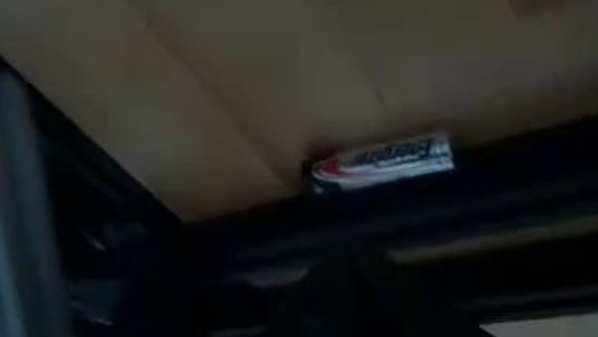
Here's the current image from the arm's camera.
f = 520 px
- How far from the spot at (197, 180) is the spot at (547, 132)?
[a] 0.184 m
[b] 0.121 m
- b
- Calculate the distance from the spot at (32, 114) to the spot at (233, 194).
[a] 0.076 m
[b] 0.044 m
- a
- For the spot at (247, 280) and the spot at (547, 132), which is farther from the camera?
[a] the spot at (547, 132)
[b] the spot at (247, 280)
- b
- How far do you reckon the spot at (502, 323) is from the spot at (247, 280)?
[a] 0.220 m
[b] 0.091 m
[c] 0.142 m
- b
